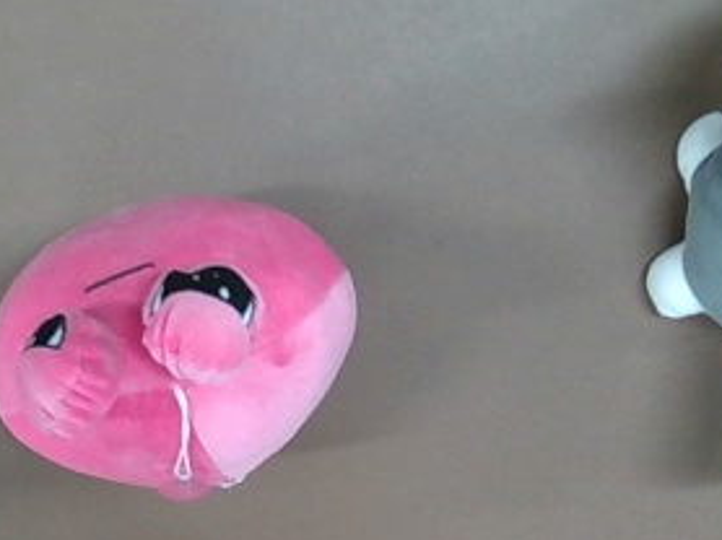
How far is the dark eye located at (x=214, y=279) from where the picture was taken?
411 mm
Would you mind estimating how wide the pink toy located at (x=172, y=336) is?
161 mm
